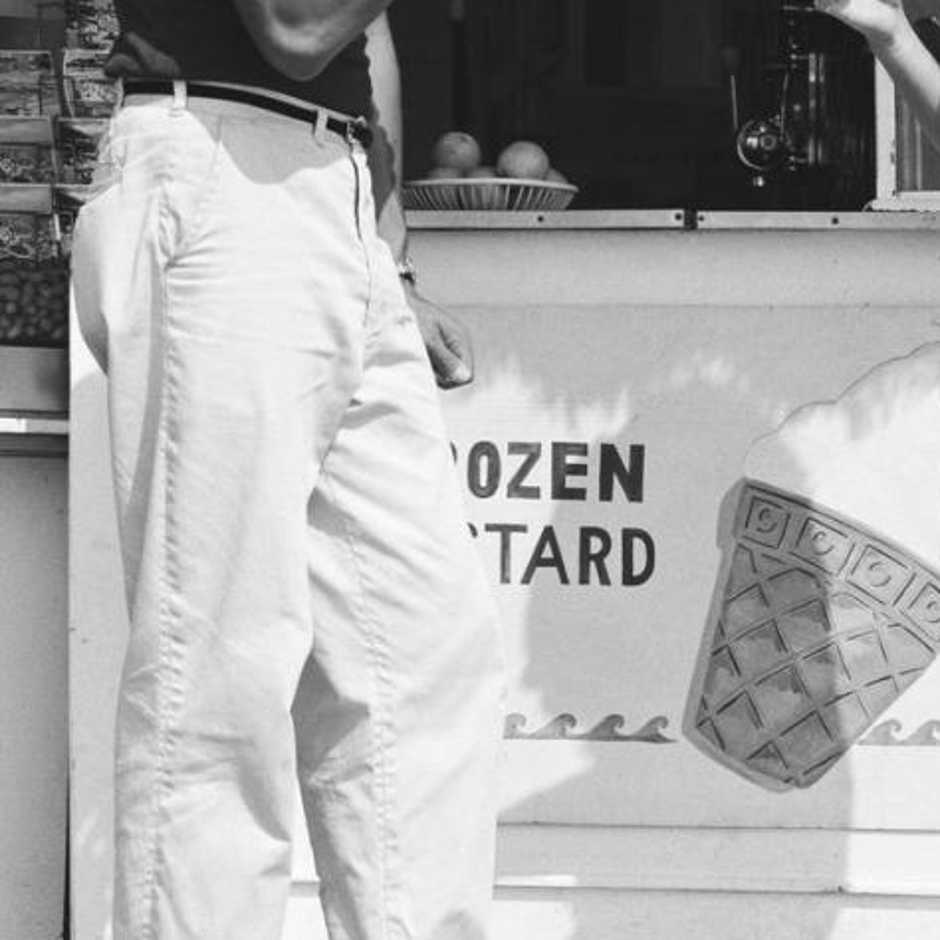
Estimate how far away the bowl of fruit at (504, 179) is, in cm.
460.0
